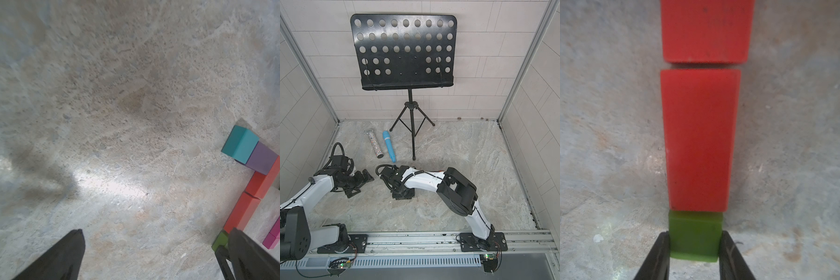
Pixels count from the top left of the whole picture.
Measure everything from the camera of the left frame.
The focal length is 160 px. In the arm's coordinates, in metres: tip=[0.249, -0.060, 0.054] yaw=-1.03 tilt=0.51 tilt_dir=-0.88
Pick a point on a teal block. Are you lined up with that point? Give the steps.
Teal block: at (239, 143)
Spot straight below the gripper: (132, 192)
Offset right in the image ≈ 0.108 m
Offset up in the image ≈ 0.026 m
Image right, in the arm's axes = (cos(yaw), sin(yaw)) = (cos(-1.03), sin(-1.03)) = (0.515, -0.857)
Image up, in the arm's axes = (-sin(yaw), cos(yaw)) = (0.857, 0.515)
Move = offset right × image right + offset up × image up = 0.108 × (0.515, -0.857) + 0.026 × (0.857, 0.515) = (0.078, -0.079) m
Target = tip + move = (0.249, -0.060) + (0.078, -0.079) = (0.327, -0.139) m
Length of the move = √(0.078² + (-0.079)²) = 0.111 m
Lined up (within 0.02 m)? 0.111 ≥ 0.02, so no
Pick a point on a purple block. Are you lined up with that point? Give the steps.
Purple block: at (261, 157)
Spot straight below the gripper: (132, 192)
Offset right in the image ≈ 0.150 m
Offset up in the image ≈ 0.002 m
Image right, in the arm's axes = (cos(yaw), sin(yaw)) = (cos(-1.03), sin(-1.03)) = (0.515, -0.857)
Image up, in the arm's axes = (-sin(yaw), cos(yaw)) = (0.857, 0.515)
Move = offset right × image right + offset up × image up = 0.150 × (0.515, -0.857) + 0.002 × (0.857, 0.515) = (0.079, -0.128) m
Target = tip + move = (0.249, -0.060) + (0.079, -0.128) = (0.328, -0.188) m
Length of the move = √(0.079² + (-0.128)²) = 0.150 m
Lined up (within 0.02 m)? 0.150 ≥ 0.02, so no
